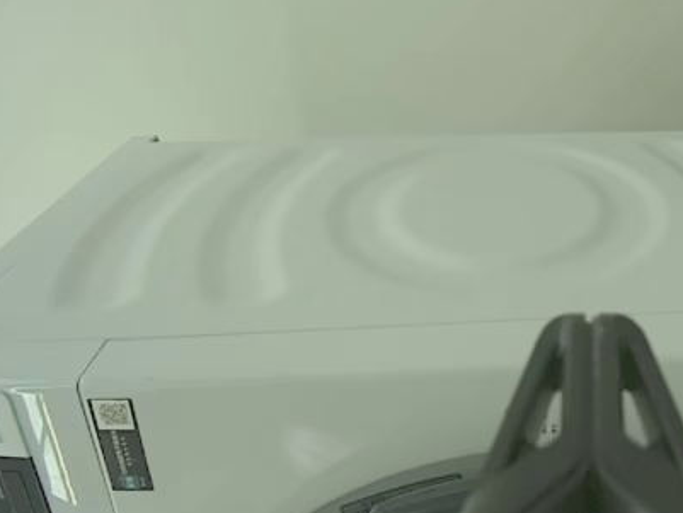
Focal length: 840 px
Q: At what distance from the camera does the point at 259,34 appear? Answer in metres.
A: About 1.063 metres from the camera.
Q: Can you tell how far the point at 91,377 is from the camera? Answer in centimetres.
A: About 50.8 centimetres from the camera.
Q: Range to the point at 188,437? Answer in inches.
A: Roughly 20.2 inches.
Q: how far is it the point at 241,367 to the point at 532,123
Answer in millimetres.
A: I get 675 millimetres.
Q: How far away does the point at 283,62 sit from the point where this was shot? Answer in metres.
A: I'd say 1.072 metres.
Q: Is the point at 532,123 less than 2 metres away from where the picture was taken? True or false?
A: True
